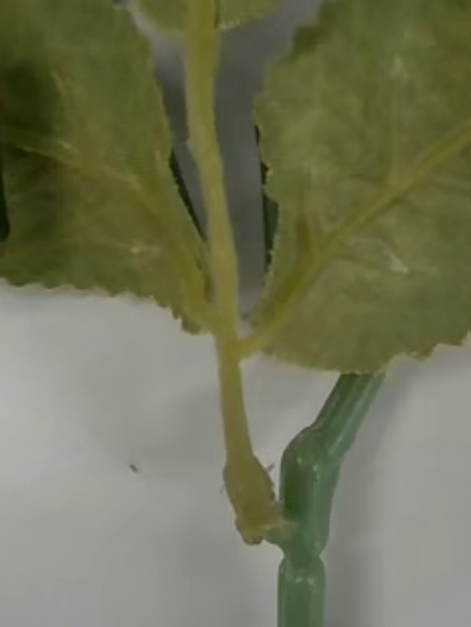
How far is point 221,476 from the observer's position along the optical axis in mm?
94

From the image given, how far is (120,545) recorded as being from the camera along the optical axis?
0.313 ft

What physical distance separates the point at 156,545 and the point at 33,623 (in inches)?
0.74

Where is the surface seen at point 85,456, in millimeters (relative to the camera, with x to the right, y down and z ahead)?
(-17, 16, 93)

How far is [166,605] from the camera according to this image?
0.320 ft

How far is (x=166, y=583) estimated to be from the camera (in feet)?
0.32

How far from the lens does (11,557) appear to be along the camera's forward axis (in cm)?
9.7

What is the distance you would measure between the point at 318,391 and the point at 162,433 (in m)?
0.02

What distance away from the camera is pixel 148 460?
0.303ft

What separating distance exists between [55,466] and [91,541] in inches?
0.41

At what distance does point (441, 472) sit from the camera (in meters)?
0.09

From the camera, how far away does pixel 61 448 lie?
0.304 ft

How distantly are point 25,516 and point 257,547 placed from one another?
2.8 centimetres

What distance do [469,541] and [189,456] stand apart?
0.115 feet

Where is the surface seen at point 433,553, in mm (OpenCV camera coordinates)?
(24, 29, 94)

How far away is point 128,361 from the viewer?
9.2 cm

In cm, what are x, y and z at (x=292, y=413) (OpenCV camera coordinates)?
(0.7, 1.1, 9.1)
